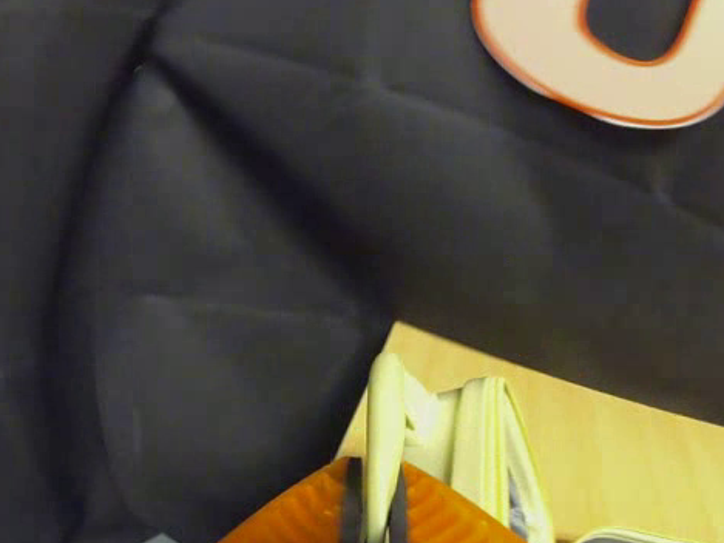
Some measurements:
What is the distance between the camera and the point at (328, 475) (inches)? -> 5.2 inches
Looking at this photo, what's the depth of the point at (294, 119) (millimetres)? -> 530 millimetres
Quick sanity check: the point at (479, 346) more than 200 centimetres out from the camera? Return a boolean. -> False
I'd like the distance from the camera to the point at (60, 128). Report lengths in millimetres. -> 451 millimetres
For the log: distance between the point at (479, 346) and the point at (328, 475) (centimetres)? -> 56.1 centimetres
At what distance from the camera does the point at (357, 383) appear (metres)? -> 0.723 metres
